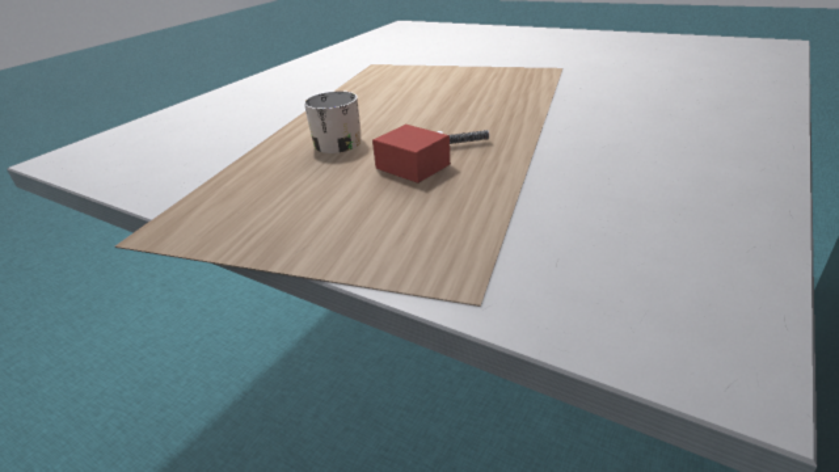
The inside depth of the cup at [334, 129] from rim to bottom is 5 centimetres.
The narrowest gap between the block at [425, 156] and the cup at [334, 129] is 6 centimetres.
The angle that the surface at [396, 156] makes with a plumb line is 0 deg.
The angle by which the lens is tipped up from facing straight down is 57 deg.
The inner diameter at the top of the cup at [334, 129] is 6 centimetres.
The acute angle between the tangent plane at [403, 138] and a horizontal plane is 0 deg.
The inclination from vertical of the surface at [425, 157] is 1 deg.
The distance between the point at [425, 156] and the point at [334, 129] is 13 centimetres.
